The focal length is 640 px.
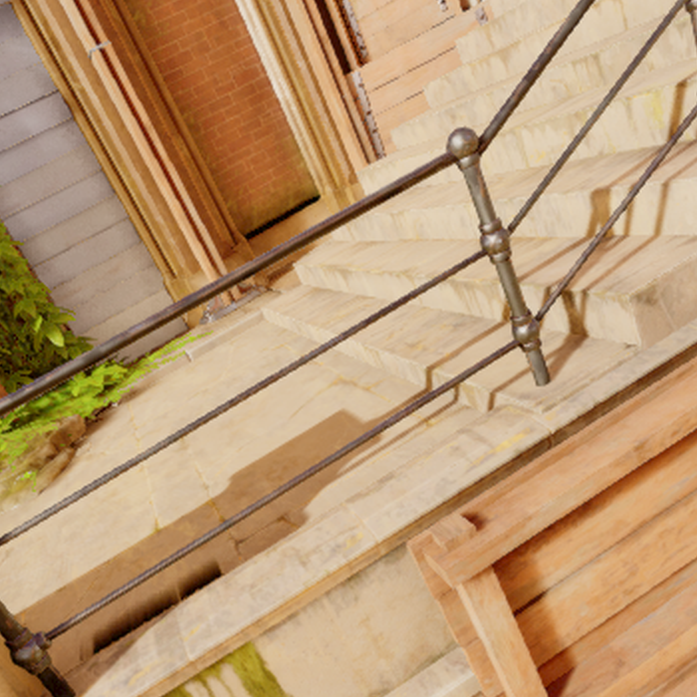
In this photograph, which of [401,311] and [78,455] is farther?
[78,455]

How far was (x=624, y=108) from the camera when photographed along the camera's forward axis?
339cm

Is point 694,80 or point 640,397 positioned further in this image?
point 694,80

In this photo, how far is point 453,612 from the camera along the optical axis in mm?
2182

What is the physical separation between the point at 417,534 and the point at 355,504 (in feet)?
0.83

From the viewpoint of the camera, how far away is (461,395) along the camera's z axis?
2992 millimetres

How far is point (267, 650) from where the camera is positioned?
2.11 meters

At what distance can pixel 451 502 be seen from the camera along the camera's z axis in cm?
227

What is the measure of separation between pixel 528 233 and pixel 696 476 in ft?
5.36

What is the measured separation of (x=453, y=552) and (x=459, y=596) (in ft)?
0.91

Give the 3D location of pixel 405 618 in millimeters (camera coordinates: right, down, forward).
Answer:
(209, 1015, 2303)

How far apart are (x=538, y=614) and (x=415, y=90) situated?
21.1 ft

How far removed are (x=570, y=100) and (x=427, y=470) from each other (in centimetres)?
278

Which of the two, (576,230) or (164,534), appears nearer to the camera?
(164,534)

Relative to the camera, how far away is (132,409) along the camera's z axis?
5.49 m

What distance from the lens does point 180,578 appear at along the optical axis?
8.56 feet

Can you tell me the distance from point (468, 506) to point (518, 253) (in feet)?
5.73

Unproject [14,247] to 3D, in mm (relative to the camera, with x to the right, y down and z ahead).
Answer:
(-3526, -1035, 6590)

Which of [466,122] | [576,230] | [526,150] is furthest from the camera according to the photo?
[466,122]

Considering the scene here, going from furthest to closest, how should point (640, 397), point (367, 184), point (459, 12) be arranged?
point (459, 12) → point (367, 184) → point (640, 397)

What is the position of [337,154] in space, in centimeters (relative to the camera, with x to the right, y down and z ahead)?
(-17, -223, 785)

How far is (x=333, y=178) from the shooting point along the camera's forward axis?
8.00 metres

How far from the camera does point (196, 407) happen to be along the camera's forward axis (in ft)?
15.5
